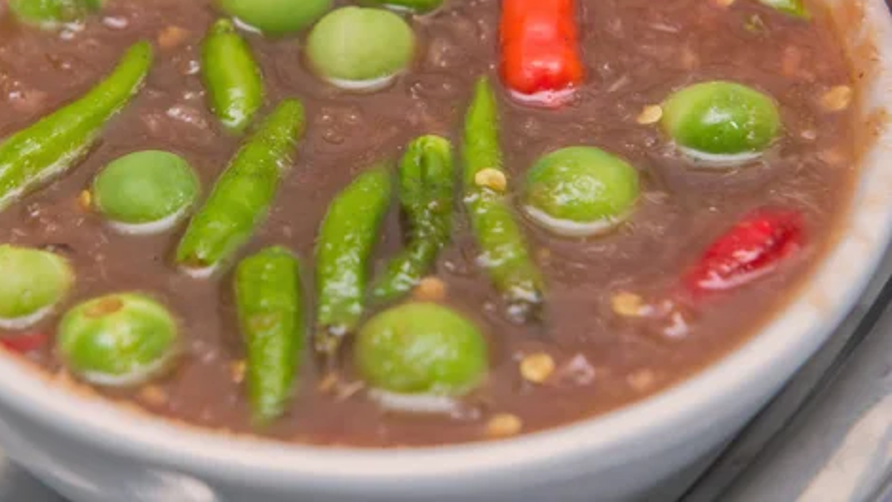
**Question:** Compute the depth of the surface at x=343, y=183 in camera coordinates. Roughly is fine.
**Answer:** 21 cm.

**Question:** Looking at this photo, what's the depth of the green chili pepper at x=497, y=210? Roughly is fine.
**Answer:** 20 cm.

**Question:** Is it more than 50 cm from the camera to the brown shrimp paste sauce at x=347, y=135? Return a boolean.
**Answer:** False

